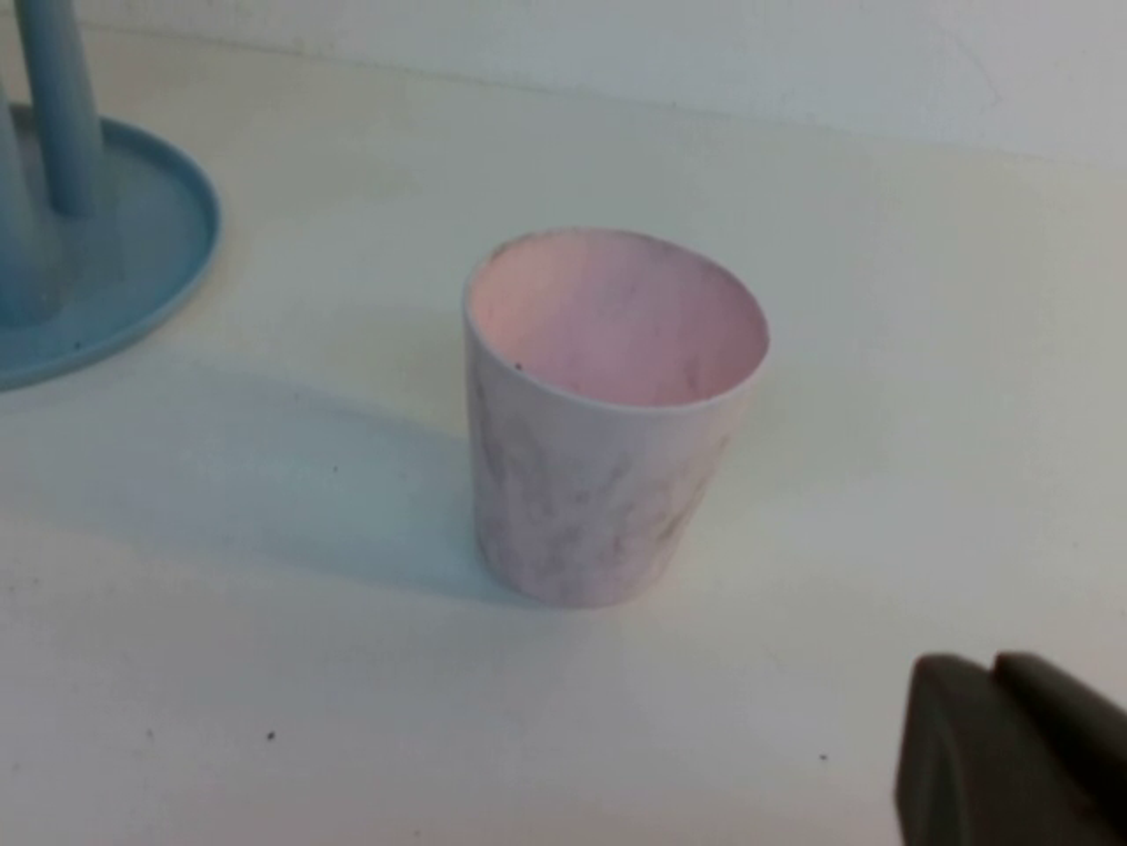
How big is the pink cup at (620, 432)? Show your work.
Actual size ≈ 10.3 cm
Opposite edges: (612, 231), (627, 598)
Size in pixels = √((627 − 612)² + (598 − 231)²) = 367 px
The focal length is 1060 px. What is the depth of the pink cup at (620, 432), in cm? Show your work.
Depth = focal length × actual size / size in pixels = 1060 × 10.3 / 367 = 29.7 cm
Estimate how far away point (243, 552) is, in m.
0.302
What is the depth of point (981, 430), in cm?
39.4
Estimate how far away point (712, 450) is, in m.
0.268
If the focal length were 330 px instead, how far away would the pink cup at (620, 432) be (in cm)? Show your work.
Depth = focal length × actual size / size in pixels = 330 × 10.3 / 367 = 9.3 cm
